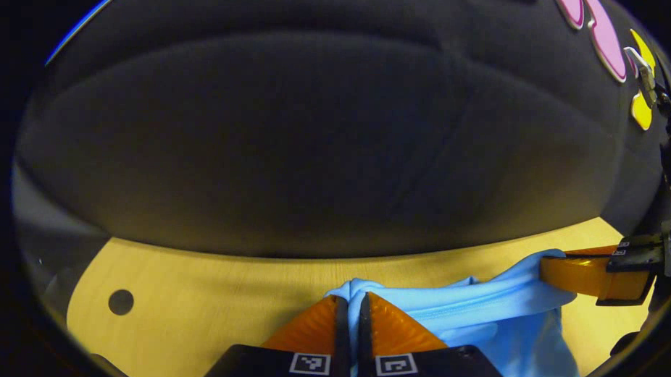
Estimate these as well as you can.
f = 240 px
Q: Measured from the camera, is the surface at (x=424, y=178) farther than the surface at (x=308, y=73)?
A: Yep
Q: between the surface at (x=164, y=217) and the surface at (x=358, y=109) which is further from camera
A: The surface at (x=164, y=217)
Q: Estimate how far from the lens the surface at (x=227, y=153) is. I need it in centimeters.
A: 13 cm
Q: Camera-wise, the surface at (x=538, y=177) or the surface at (x=464, y=233), which is closer?
A: The surface at (x=538, y=177)
Q: Give me the direct distance from the surface at (x=424, y=178) to the surface at (x=464, y=233). I need it in centimeters.
A: 13 cm
Q: Compute the norm of the vector from the surface at (x=308, y=73) to the surface at (x=538, y=177). I need it in centimeters.
A: 23 cm
